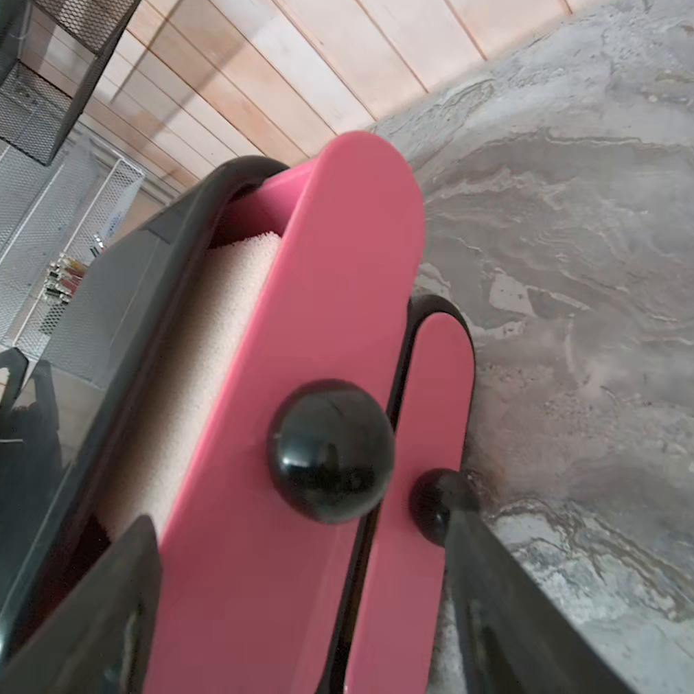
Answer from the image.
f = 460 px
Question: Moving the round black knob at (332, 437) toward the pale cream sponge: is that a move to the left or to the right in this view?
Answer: left

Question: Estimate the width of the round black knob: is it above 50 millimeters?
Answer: no

